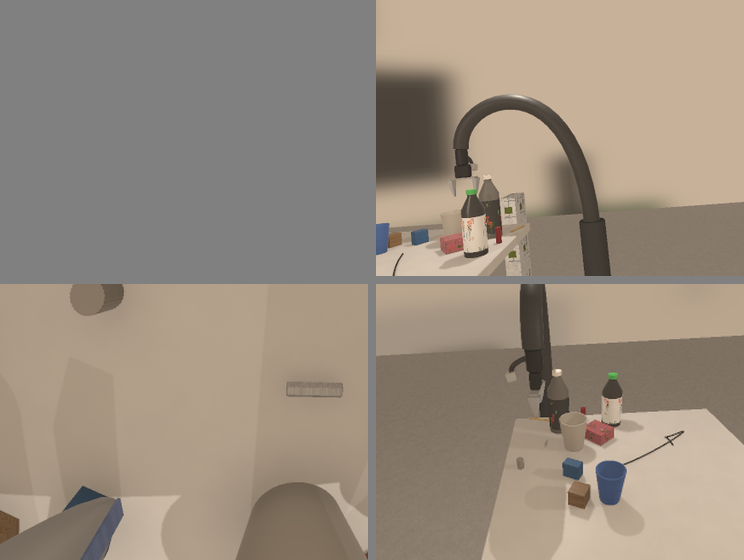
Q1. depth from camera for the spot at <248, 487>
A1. About 257 mm

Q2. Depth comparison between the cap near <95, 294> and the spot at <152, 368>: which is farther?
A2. The spot at <152, 368>

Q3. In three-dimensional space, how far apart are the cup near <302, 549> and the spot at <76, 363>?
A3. About 166 mm

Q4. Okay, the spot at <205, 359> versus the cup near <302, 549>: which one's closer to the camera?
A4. The cup near <302, 549>

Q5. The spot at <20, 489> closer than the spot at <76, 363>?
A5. Nope

